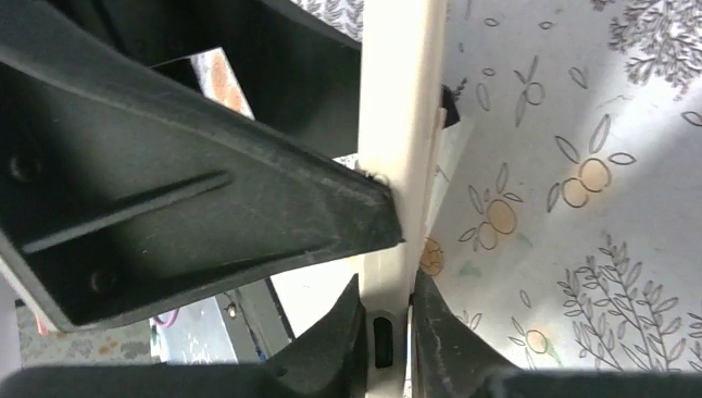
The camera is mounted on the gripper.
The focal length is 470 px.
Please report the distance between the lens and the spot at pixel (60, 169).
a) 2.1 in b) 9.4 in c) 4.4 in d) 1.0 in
c) 4.4 in
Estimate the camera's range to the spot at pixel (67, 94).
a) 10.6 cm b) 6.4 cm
a) 10.6 cm
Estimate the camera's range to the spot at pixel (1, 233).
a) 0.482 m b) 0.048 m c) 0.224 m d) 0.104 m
d) 0.104 m
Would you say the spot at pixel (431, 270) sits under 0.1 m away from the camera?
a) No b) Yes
a) No
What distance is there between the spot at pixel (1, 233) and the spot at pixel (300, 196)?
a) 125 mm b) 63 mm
b) 63 mm
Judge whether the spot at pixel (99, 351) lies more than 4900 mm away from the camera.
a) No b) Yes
a) No
